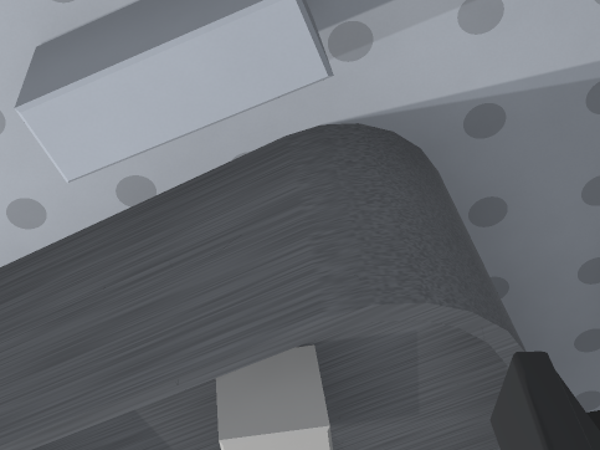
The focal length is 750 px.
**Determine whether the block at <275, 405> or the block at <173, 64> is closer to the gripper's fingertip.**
The block at <173, 64>.

